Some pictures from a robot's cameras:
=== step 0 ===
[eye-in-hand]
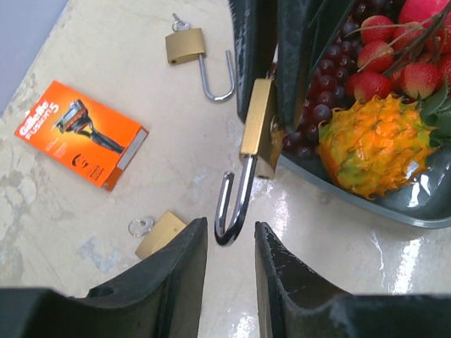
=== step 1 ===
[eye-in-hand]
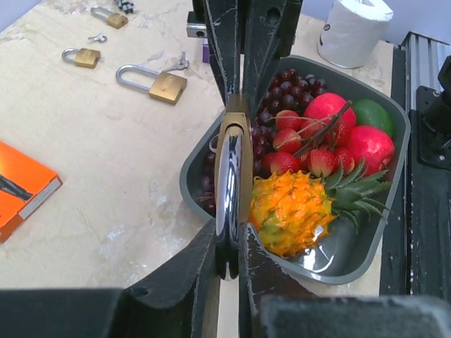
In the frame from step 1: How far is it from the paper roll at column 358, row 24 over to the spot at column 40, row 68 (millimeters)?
Looks like 551 mm.
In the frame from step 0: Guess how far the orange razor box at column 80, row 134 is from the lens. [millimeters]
Close to 472 mm.
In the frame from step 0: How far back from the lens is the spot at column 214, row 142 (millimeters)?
Its depth is about 445 mm.
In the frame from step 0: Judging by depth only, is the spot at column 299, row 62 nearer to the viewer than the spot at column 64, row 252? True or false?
True
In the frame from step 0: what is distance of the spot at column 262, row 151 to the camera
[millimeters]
It's roughly 123 mm from the lens.
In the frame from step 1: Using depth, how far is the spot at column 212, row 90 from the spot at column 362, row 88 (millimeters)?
Around 252 mm.
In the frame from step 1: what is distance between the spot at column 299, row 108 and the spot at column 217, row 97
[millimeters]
Best guess: 140 mm.
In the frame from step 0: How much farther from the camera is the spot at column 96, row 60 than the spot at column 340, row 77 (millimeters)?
152 mm more distance.
